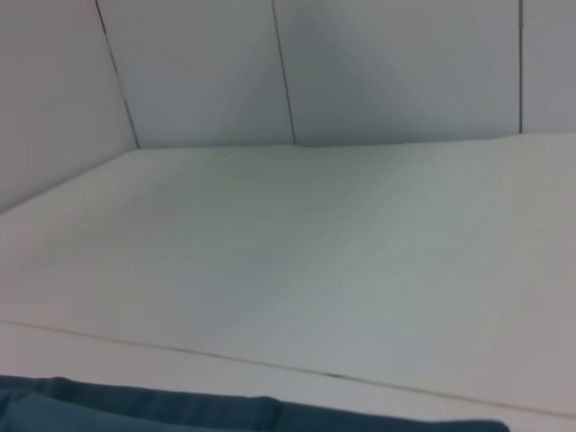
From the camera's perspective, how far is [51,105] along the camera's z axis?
1034mm

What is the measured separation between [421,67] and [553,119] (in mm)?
222

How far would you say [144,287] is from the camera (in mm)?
614

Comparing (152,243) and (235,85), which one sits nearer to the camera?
(152,243)

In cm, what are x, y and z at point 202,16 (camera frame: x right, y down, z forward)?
(-16.9, -37.6, 102.0)

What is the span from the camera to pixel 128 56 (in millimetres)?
1124

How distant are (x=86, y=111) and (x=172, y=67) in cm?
19.3

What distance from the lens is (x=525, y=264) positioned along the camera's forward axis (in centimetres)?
53.4

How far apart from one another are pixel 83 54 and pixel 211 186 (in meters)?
0.422

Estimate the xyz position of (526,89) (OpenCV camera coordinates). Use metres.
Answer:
(0.364, -0.203, 0.862)

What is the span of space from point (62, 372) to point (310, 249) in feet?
0.945

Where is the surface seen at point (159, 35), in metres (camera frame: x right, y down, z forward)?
(-0.261, -0.358, 1.074)

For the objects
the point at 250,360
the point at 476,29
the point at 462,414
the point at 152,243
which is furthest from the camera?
the point at 476,29

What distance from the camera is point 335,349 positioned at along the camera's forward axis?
17.91 inches

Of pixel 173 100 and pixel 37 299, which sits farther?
pixel 173 100

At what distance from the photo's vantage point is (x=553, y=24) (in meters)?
0.808

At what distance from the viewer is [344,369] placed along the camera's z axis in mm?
430

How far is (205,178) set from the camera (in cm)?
96.1

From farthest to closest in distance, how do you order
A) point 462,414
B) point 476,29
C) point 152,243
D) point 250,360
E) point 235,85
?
1. point 235,85
2. point 476,29
3. point 152,243
4. point 250,360
5. point 462,414

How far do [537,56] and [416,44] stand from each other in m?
0.184

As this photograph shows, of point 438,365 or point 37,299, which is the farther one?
point 37,299

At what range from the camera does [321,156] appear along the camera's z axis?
978 millimetres

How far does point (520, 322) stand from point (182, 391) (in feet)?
0.917
